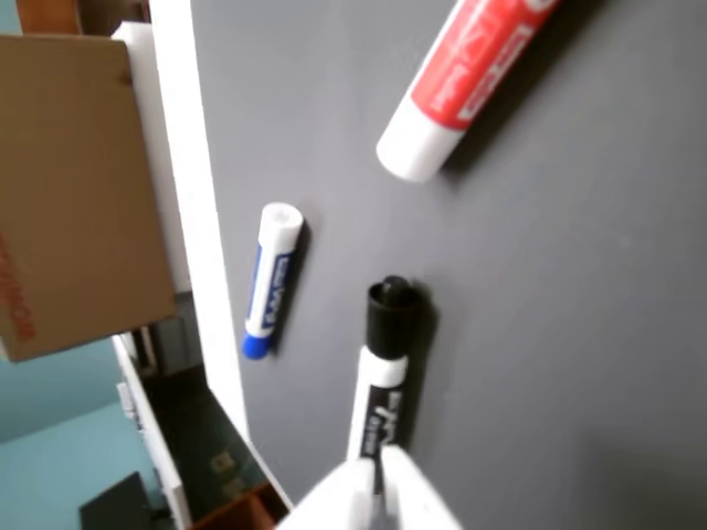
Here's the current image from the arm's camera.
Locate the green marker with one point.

green marker not visible

Can you see the blue marker?

yes

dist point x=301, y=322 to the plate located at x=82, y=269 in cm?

plate not visible

Tell me how far into the scene the black marker sits, measured from the camera. [cm]

15.1 cm

